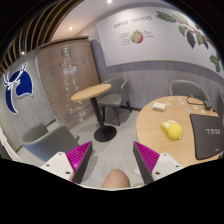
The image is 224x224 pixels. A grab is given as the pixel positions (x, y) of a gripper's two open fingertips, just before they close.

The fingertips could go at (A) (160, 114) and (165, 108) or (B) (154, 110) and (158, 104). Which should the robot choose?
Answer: B

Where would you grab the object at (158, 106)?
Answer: [[151, 107], [166, 110]]

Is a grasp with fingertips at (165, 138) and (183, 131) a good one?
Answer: Yes

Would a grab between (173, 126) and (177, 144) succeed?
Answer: No

